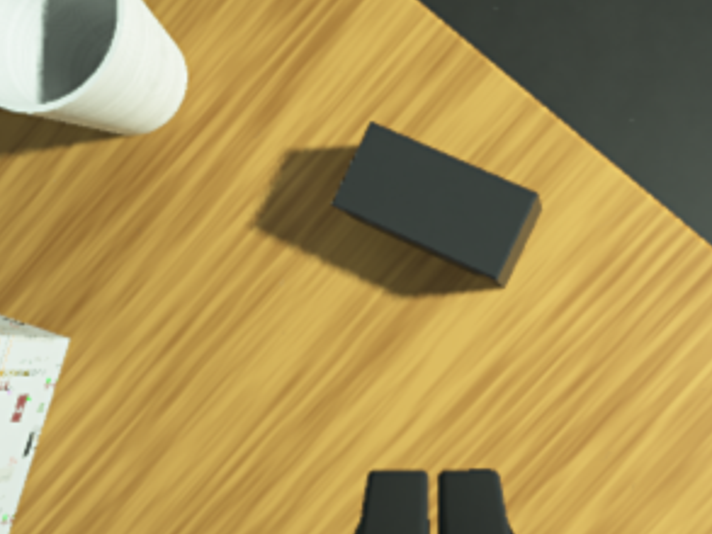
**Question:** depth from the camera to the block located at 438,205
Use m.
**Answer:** 0.364 metres

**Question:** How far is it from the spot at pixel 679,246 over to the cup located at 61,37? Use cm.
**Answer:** 31.2 centimetres

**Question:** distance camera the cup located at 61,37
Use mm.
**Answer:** 435 millimetres

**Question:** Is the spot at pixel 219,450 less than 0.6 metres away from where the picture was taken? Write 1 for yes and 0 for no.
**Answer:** 1

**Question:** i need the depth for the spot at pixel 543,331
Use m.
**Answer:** 0.387 metres

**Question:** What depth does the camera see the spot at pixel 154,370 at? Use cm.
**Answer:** 43.4 centimetres

